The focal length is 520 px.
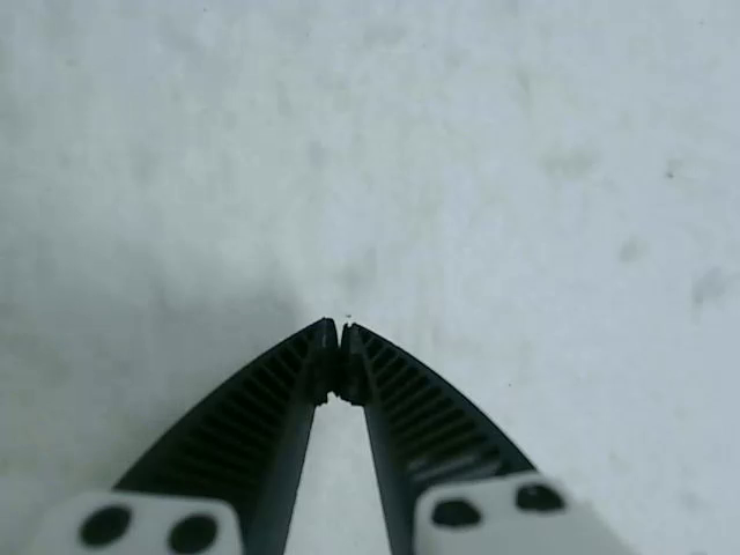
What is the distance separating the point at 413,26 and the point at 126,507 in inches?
6.36

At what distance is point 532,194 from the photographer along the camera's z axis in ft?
0.617

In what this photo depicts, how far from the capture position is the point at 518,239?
0.612 ft

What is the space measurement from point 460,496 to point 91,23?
15.6 cm

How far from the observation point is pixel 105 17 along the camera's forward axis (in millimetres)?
148

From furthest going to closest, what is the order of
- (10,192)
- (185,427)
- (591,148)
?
(591,148) → (10,192) → (185,427)

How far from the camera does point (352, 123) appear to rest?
0.553 feet

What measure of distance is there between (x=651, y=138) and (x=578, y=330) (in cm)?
8.1

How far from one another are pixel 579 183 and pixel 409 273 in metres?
0.075

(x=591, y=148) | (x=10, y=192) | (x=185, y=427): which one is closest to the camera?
(x=185, y=427)

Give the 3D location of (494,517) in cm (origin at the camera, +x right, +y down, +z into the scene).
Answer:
(1.5, 3.4, 7.3)

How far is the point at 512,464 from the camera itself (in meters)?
0.087

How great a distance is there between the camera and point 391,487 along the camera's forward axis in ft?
0.297

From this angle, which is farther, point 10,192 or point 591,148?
point 591,148

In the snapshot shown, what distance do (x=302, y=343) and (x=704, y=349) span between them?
0.569 feet

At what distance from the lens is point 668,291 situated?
0.207 m

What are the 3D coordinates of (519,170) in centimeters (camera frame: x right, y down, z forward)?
(4.8, -3.8, 18.6)

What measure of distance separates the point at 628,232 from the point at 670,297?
1.27 inches

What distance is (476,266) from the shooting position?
18.1cm

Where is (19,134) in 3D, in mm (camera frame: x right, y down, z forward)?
(-99, -39, 141)

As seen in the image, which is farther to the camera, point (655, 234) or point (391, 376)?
point (655, 234)

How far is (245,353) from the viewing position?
0.156m

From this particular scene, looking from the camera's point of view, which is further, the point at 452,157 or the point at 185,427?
the point at 452,157
